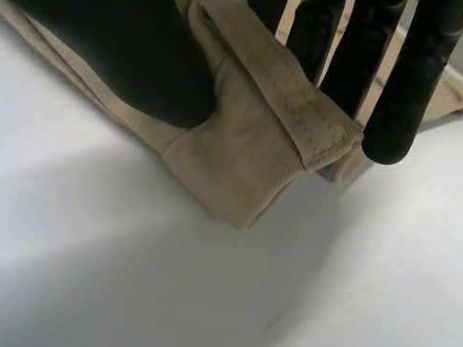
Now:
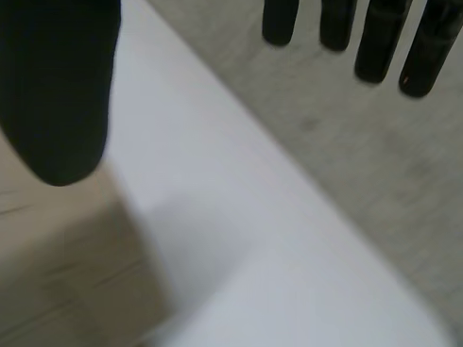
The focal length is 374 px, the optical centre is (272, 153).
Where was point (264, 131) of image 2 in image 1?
out of view
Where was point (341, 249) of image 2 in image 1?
out of view
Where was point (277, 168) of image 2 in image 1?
out of view
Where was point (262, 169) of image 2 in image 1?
out of view
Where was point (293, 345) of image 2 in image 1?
out of view
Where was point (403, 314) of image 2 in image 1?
out of view
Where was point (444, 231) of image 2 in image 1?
out of view
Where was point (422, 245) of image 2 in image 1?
out of view
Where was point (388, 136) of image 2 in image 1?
out of view
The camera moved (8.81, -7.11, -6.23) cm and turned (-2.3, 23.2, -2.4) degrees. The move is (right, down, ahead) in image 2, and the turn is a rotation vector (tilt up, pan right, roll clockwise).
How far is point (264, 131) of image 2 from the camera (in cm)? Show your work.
Match in image 1: out of view, so can't triangulate
Depth ≈ 69.3 cm
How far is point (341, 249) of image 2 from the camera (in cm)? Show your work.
Match in image 1: out of view, so can't triangulate
Depth ≈ 57.5 cm
